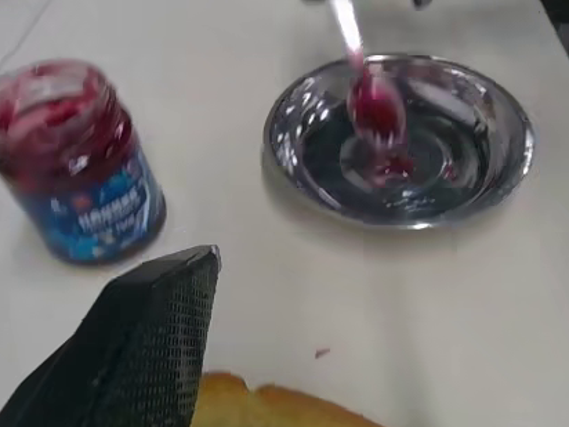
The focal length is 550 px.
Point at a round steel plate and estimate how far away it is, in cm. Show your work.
Pixel: (471, 141)
Opposite edges: (265, 142), (533, 142)
Span in pixels = 533 - 265 = 268 px
Actual span ~ 13.7 cm
Depth = focal length * actual span / span in pixels = 550 * 13.7 / 268 = 28.1 cm
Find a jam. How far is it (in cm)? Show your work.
Pixel: (51, 120)
Opposite edges: (24, 67), (119, 258)
Span in pixels = sqrt((119 - 24)**2 + (258 - 67)**2) = 213 px
Actual span ~ 9.1 cm
Depth = focal length * actual span / span in pixels = 550 * 9.1 / 213 = 23.5 cm
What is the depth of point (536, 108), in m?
0.338
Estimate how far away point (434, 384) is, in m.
0.220
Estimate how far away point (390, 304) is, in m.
0.246
